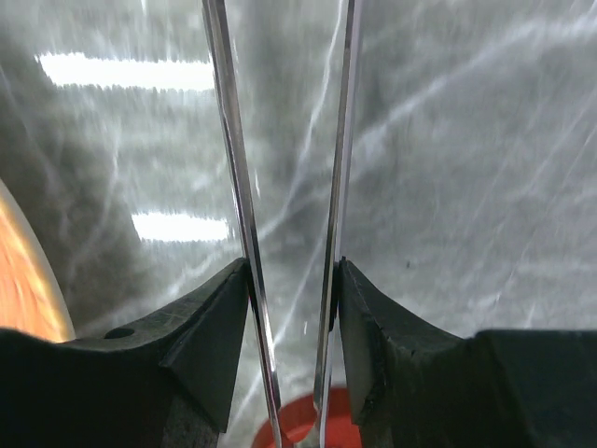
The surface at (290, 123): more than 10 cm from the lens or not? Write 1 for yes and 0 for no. 1
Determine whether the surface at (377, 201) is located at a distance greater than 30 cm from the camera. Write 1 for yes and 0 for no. 0
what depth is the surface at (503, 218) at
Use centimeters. 17.4
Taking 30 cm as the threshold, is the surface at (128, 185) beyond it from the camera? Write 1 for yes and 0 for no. 0
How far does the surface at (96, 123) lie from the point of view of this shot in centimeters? 15.3
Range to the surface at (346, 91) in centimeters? 15.2
